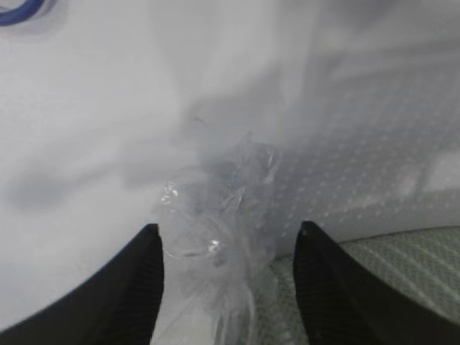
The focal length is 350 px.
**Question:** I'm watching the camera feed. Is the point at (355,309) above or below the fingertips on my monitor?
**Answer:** The point at (355,309) appears below the fingertips in the picture.

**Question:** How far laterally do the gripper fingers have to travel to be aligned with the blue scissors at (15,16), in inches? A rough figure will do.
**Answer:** Best guess: 3 in left.

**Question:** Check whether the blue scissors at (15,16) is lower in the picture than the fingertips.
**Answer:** No.

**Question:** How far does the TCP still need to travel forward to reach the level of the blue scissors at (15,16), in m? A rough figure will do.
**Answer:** 0.03 m more.

